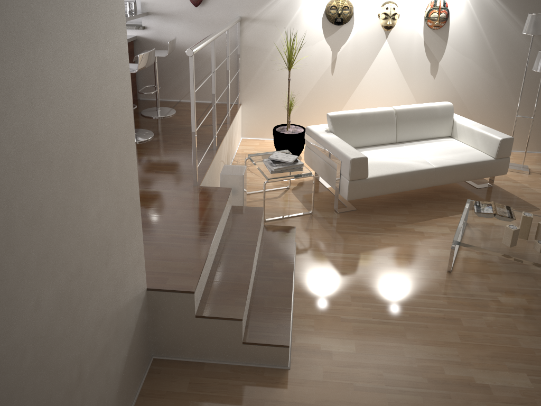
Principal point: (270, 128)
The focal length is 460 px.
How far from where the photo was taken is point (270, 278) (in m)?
2.97

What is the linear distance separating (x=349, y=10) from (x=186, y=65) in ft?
6.64

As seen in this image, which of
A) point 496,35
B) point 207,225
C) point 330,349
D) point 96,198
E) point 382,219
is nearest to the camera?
point 96,198

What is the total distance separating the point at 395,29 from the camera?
5261 mm

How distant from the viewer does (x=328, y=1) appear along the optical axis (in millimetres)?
5224

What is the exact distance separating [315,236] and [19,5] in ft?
9.69

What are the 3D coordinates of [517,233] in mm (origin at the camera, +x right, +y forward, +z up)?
(1692, 3170, -715)

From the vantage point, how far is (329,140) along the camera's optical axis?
4.18 metres

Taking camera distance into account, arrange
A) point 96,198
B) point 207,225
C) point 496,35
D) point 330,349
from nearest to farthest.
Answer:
point 96,198, point 330,349, point 207,225, point 496,35

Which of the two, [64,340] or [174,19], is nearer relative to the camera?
[64,340]

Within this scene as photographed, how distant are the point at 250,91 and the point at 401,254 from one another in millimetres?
2827

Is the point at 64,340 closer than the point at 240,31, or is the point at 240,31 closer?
the point at 64,340

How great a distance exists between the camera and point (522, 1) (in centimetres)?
506

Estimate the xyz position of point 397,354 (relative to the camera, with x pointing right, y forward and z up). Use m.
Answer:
(0.71, 2.59, -1.27)

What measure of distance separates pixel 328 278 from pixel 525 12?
151 inches

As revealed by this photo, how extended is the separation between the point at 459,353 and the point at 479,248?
0.82 metres

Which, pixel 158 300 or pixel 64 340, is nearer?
pixel 64 340

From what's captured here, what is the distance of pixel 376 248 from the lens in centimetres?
359

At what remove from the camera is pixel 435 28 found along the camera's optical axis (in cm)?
519

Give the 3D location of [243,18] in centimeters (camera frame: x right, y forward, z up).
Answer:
(-32, 536, 128)

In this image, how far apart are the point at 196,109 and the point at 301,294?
2.94 meters

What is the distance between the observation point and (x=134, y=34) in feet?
18.1

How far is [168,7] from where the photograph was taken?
17.7ft
